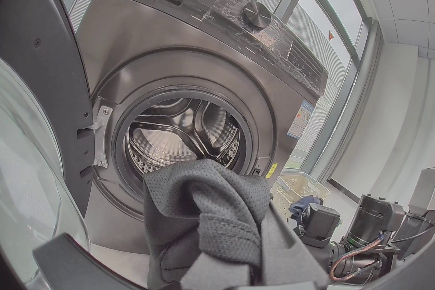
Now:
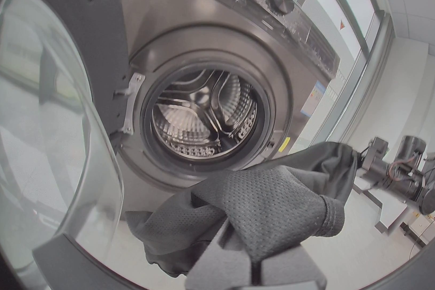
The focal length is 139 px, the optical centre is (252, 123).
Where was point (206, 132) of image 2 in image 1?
[192, 155]
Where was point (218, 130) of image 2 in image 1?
[205, 152]
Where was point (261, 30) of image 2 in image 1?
[235, 51]
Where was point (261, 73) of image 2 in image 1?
[238, 98]
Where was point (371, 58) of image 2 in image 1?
[361, 66]
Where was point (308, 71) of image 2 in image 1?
[292, 90]
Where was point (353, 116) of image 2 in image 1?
[347, 126]
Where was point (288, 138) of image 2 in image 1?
[275, 164]
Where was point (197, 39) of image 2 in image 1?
[163, 66]
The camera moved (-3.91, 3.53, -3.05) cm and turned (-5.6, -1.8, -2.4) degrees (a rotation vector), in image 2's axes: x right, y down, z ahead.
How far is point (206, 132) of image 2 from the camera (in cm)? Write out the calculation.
In image 1: (192, 155)
Lens distortion: small
With the camera's turn undone = (192, 155) rotated by (5.6, 1.8, 2.4) degrees = (197, 138)
Disparity in x = 197 - 206 = -9 px, too small to triangulate
Estimated depth ≈ 64.8 cm
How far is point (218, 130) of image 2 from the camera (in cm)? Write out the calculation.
In image 1: (205, 152)
Lens distortion: small
With the camera's turn undone = (205, 152) rotated by (5.6, 1.8, 2.4) degrees = (210, 136)
Disparity in x = 210 - 218 = -8 px, too small to triangulate
Estimated depth ≈ 67.2 cm
